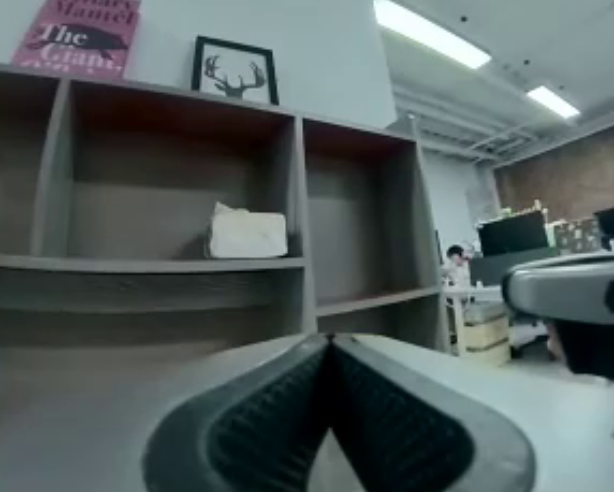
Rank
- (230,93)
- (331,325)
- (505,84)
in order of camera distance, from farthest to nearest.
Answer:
1. (505,84)
2. (331,325)
3. (230,93)

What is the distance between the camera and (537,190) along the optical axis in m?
4.12

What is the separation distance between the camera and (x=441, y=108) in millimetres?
3213

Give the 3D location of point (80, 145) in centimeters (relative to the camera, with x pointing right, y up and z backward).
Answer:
(-33.2, 13.1, -40.1)

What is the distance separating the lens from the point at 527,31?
2.06 m

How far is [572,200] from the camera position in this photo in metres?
3.75

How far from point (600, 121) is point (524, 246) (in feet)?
10.23

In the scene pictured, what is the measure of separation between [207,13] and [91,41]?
25.1 centimetres

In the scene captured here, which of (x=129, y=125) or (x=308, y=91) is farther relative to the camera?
(x=308, y=91)

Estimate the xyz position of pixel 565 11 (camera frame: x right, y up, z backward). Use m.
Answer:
(2.193, 1.833, -1.757)

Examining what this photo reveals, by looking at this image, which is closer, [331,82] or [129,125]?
[129,125]

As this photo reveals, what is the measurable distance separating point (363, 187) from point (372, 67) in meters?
0.33

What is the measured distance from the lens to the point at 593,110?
3291mm

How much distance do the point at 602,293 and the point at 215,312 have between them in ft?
1.52

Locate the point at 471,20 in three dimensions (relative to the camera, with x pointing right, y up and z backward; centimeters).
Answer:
(133.9, 175.7, -198.7)

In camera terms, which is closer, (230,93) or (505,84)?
(230,93)

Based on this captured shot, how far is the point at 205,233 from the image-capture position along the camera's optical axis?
1.605ft

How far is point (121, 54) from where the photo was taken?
388 mm

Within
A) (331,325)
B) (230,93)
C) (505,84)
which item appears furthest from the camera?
(505,84)

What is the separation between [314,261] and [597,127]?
16.735ft

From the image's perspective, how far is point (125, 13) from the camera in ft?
1.34

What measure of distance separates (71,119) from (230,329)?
1.214 ft

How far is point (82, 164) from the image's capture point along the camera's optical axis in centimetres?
40.7
